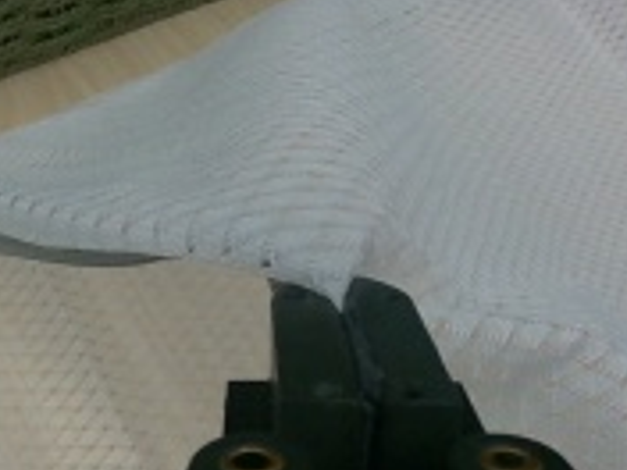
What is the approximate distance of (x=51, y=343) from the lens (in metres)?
0.253

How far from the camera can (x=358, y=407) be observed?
0.080 meters

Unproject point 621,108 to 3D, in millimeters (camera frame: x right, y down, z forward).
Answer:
(141, -57, 369)

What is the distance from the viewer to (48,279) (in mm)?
264

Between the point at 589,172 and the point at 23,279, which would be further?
the point at 589,172

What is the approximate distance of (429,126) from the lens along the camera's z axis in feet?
1.062

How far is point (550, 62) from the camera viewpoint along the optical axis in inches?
14.73

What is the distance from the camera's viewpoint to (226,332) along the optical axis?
26.6 centimetres

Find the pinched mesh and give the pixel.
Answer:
(404,204)

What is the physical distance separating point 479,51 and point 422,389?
30.5cm

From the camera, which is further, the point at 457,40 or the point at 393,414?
the point at 457,40

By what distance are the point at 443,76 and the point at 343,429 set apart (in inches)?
11.36

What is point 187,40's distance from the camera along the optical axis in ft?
1.112

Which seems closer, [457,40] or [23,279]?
[23,279]

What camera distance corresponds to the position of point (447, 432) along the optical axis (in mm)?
80

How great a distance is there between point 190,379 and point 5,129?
0.411 feet

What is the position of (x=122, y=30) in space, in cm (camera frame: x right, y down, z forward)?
(-8.1, -8.6, 32.9)
